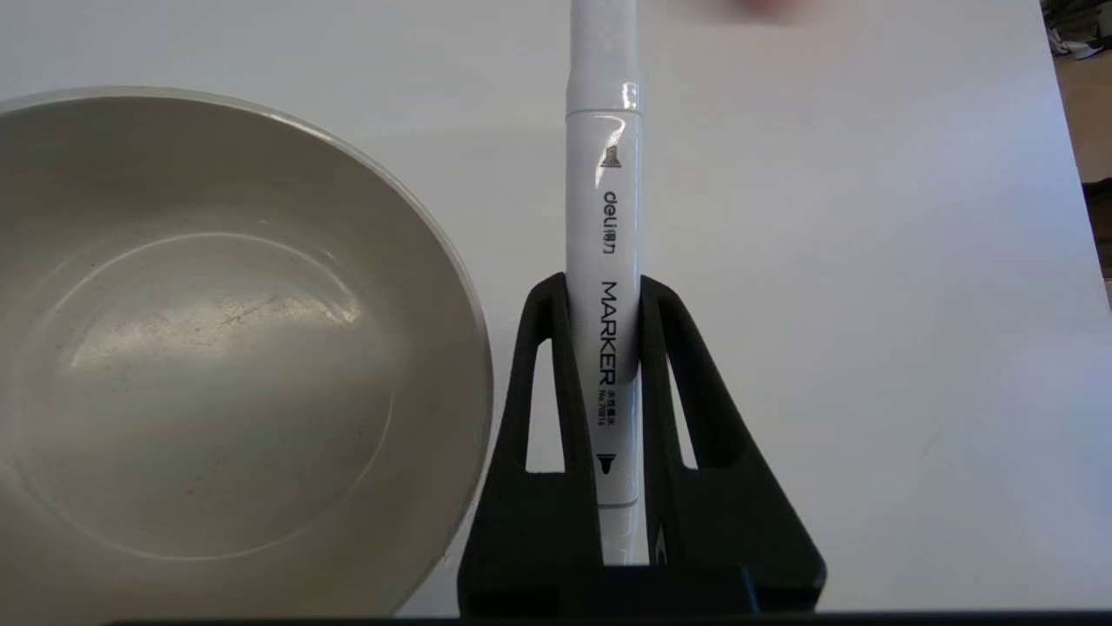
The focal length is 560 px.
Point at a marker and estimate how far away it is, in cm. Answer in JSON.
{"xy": [604, 81], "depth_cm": 11.2}
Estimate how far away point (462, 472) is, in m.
0.12
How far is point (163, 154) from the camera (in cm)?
11.3
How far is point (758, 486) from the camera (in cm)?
7.7
